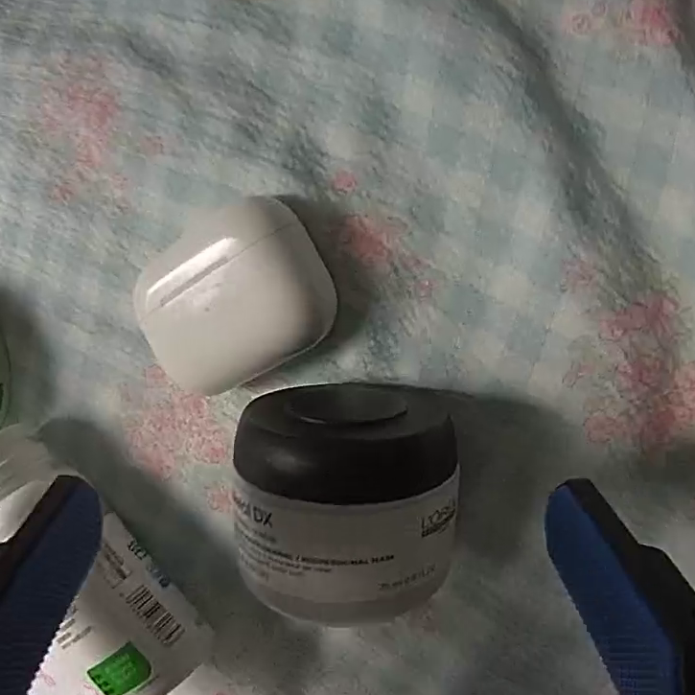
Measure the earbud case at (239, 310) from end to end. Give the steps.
True size ~ 4.7 cm
Edges: (191, 219), (271, 371)
Size in pixels = sqrt((271 - 191)**2 + (371 - 219)**2) = 172 px
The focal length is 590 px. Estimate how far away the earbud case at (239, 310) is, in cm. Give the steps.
Distance = focal length * true size / size in pixels = 590 * 4.7 / 172 = 16.1 cm
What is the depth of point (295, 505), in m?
0.118
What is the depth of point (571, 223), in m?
0.129
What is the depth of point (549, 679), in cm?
14.6
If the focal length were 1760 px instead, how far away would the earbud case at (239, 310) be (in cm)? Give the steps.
Distance = focal length * true size / size in pixels = 1760 * 4.7 / 172 = 48.1 cm
